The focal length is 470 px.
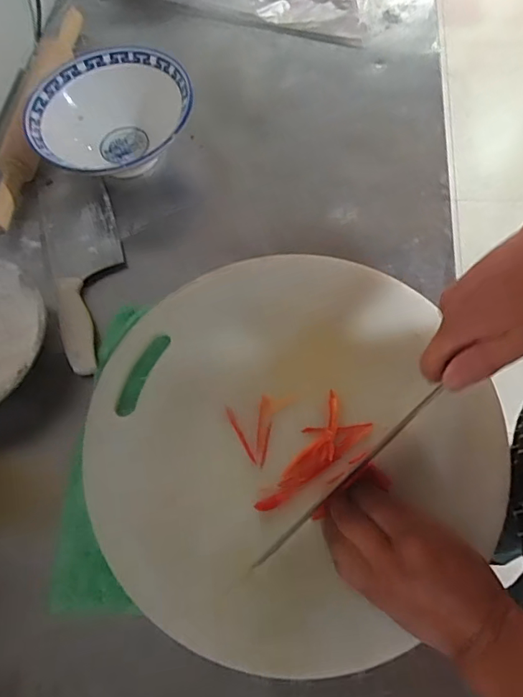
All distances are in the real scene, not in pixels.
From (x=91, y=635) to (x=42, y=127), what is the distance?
1.744ft

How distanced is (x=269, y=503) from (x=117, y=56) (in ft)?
1.823

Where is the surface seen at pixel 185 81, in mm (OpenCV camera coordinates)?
(-89, -312, 549)

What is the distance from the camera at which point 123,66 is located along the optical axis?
58.4 cm

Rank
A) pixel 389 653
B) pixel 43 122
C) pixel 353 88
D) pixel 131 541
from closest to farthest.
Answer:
pixel 389 653
pixel 131 541
pixel 43 122
pixel 353 88

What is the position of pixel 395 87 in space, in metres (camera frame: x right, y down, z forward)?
(0.178, -0.348, 0.627)

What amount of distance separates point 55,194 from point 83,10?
0.346m

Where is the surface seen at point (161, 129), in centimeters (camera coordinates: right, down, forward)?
(-12.7, -27.8, 59.9)

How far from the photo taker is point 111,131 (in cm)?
59.4

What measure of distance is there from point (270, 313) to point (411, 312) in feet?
0.454

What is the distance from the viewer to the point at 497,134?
169.8 centimetres

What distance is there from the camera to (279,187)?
0.577 metres

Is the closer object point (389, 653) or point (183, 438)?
point (389, 653)

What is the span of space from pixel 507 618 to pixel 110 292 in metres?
0.459

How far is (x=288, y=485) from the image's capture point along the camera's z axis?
16.02 inches

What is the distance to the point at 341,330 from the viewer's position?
46.0cm

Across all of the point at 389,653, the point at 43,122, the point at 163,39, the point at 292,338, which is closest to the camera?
the point at 389,653

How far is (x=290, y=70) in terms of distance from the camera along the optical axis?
64.0cm

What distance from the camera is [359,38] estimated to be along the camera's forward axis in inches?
26.11

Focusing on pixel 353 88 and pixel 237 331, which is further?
pixel 353 88

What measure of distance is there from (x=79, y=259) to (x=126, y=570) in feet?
1.098

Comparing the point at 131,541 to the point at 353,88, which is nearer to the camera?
the point at 131,541

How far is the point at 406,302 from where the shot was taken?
471 millimetres
